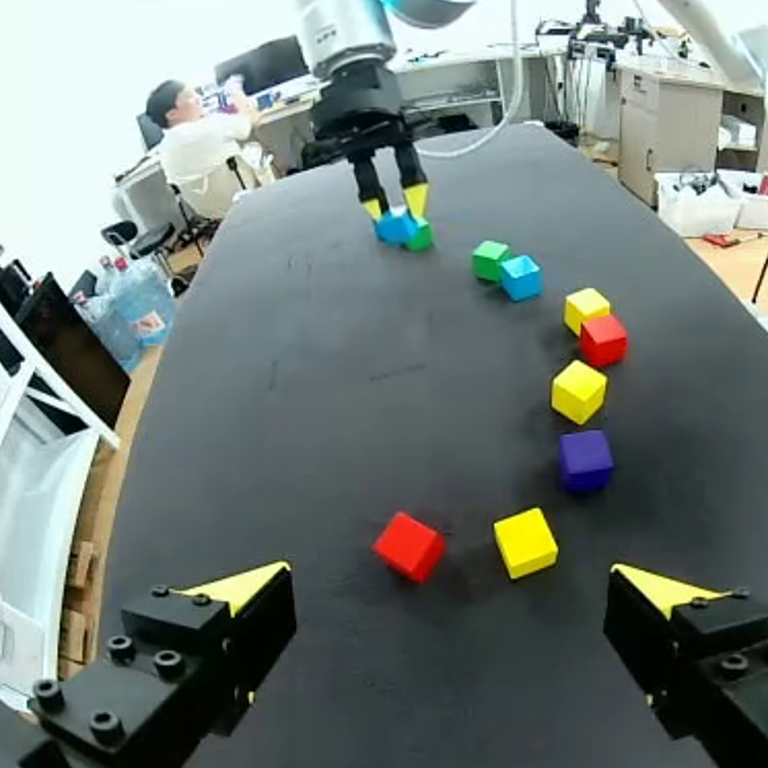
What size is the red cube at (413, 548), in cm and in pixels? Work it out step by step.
True span ≈ 3.7 cm
Endpoints: (386, 530), (435, 563)
Apparent span = √((435 − 386)² + (563 − 530)²) = 59 px
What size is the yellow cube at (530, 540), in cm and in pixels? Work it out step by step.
True span ≈ 3.2 cm
Endpoints: (500, 552), (550, 533)
Apparent span = √((550 − 500)² + (552 − 533)²) = 53 px
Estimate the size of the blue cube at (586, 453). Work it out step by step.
True span ≈ 4.0 cm
Endpoints: (586, 431), (586, 491)
Apparent span = 491 − 431 = 60 px
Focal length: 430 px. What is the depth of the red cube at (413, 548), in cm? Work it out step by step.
Depth = focal length × true span / apparent span = 430 × 3.7 / 59 = 27.0 cm
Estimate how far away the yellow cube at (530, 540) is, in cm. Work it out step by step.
Depth = focal length × true span / apparent span = 430 × 3.2 / 53 = 26.0 cm
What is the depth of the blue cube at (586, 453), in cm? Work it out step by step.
Depth = focal length × true span / apparent span = 430 × 4.0 / 60 = 28.7 cm
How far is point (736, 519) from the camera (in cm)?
25.3
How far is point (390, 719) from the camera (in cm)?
21.3
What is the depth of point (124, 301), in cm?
163.8
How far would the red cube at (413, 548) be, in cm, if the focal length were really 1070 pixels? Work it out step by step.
Depth = focal length × true span / apparent span = 1070 × 3.7 / 59 = 67.1 cm
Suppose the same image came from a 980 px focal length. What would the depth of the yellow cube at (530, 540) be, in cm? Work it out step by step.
Depth = focal length × true span / apparent span = 980 × 3.2 / 53 = 59.2 cm
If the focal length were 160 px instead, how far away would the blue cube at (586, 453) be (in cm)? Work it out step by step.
Depth = focal length × true span / apparent span = 160 × 4.0 / 60 = 10.7 cm
